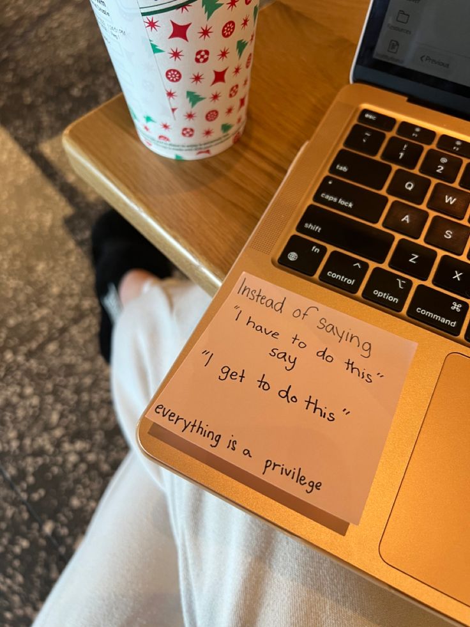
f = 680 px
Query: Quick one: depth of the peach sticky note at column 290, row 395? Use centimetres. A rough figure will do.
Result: Approximately 25 centimetres.
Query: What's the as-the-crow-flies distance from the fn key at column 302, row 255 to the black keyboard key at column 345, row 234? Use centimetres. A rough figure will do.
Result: Somewhere around 2 centimetres.
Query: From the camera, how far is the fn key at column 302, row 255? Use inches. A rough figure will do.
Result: Its depth is about 11 inches.
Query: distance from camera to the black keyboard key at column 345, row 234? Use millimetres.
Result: It's 270 millimetres away.
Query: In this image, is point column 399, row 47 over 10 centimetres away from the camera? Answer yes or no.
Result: Yes
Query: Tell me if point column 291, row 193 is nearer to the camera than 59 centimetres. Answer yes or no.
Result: Yes
